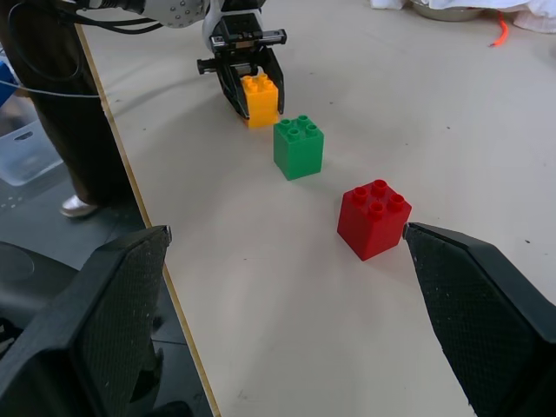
Query: How far is pixel (518,254) from where the picture was taken? Report lengths in centimetres. Round it. Write numbers in words.
Result: twenty-three centimetres
Query: What's the z-distance of pixel (538,53) from the camera? Report lengths in centimetres. Round it. Write numbers in words.
Result: forty-seven centimetres
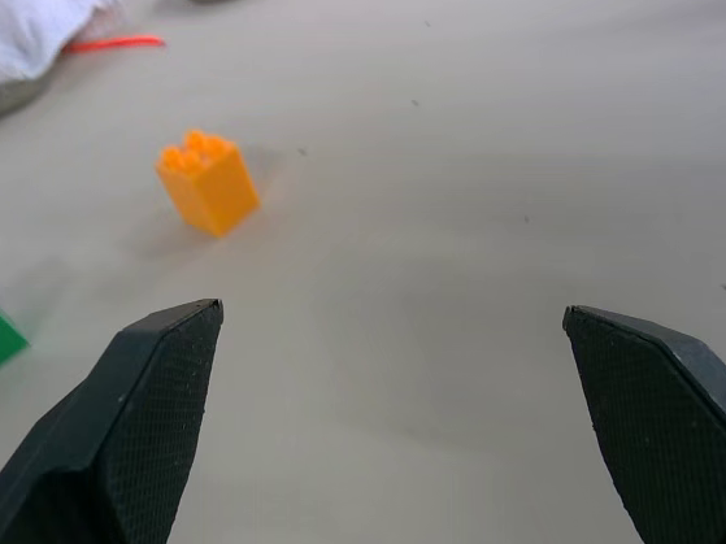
Query: How far is pixel (192,338) from where the picture was taken? Report lengths in centimetres. Round it. Write numbers in words.
Result: nine centimetres
Query: What's the z-distance of pixel (637,348) from the camera? Report lengths in centimetres. Round it. Write numbers in words.
Result: eight centimetres
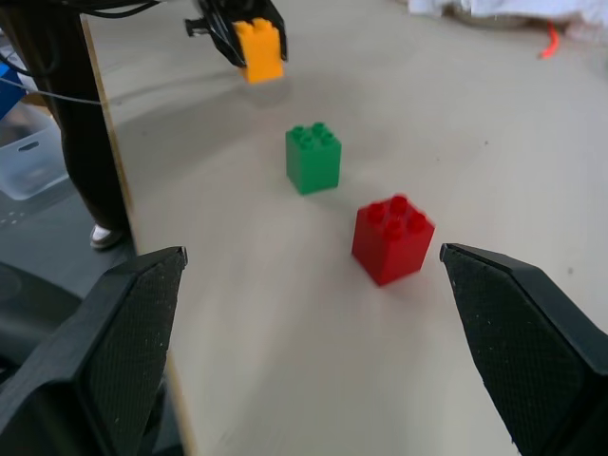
Query: How far is pixel (242,398) from where the picture was taken? Report lengths in centimetres. Round it. Write numbers in words.
Result: seventeen centimetres
Query: What's the z-distance of pixel (228,100) from the camera? Report lengths in centimetres. Round it. Write numbers in words.
Result: thirty-nine centimetres
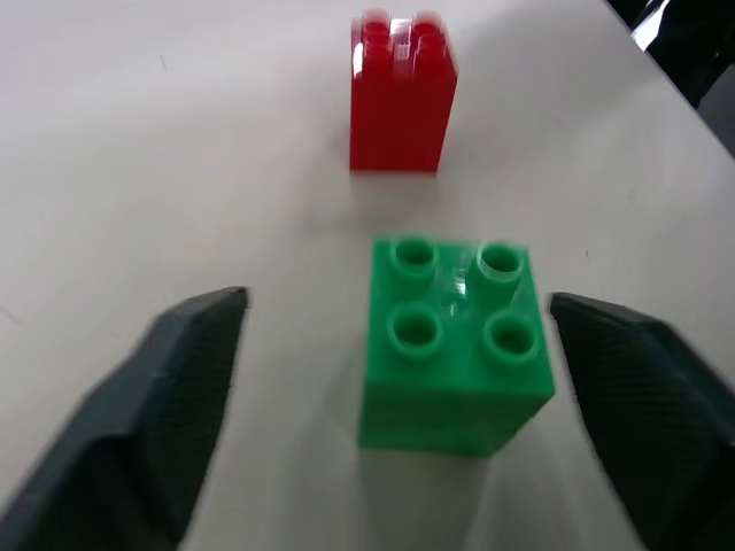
Query: How far is pixel (291,225) from where the picture was taken? Report lengths in centimetres. Round it. Write numbers in words.
Result: fifteen centimetres
Query: What's the z-distance of pixel (532,497) from the camera? Report lengths in centimetres. Round it. Write numbers in words.
Result: ten centimetres
